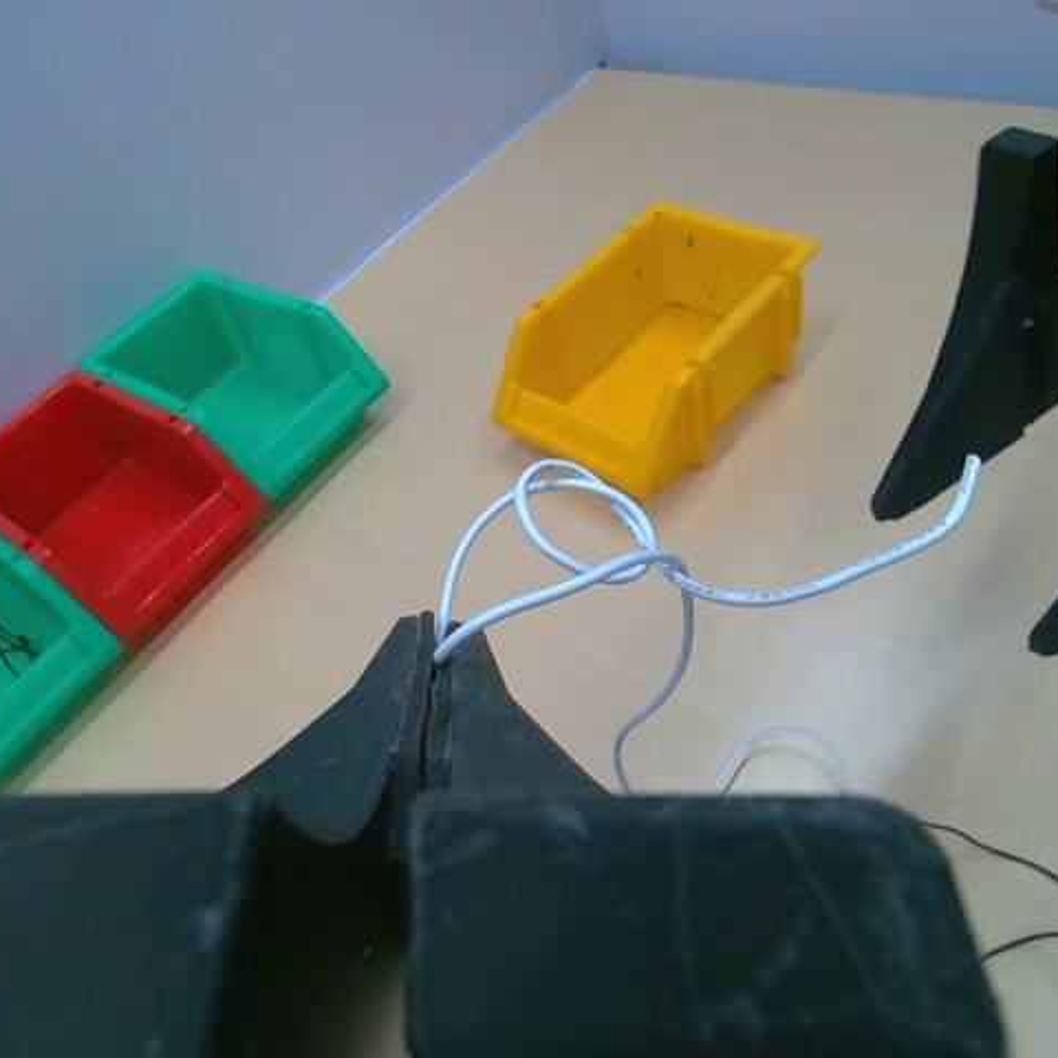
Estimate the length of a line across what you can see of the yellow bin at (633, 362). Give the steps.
Physical size ≈ 13.0 cm
Edges: (584, 266), (738, 408)
Size in the image = √((738 - 584)² + (408 - 266)²) = 209 px
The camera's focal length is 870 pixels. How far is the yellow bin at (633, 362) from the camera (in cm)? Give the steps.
Depth = focal length · physical size / size in the image = 870 · 13.0 / 209 = 54.1 cm
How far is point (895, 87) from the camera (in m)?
0.74
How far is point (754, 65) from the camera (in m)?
0.81
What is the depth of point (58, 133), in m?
0.53
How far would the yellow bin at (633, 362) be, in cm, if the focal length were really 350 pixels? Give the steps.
Depth = focal length · physical size / size in the image = 350 · 13.0 / 209 = 21.8 cm
